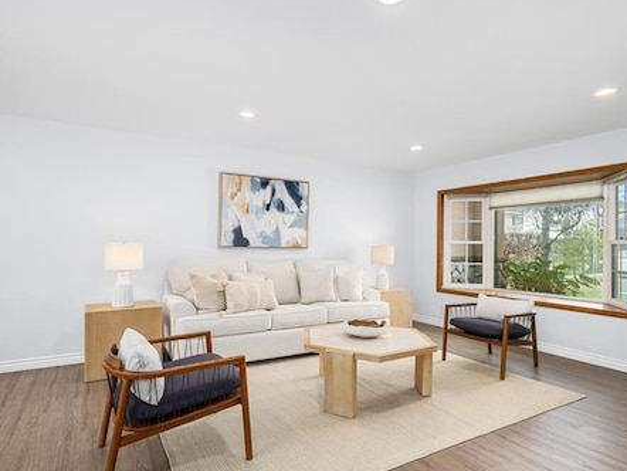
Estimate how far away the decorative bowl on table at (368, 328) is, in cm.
313.5
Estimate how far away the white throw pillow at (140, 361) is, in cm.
187.3
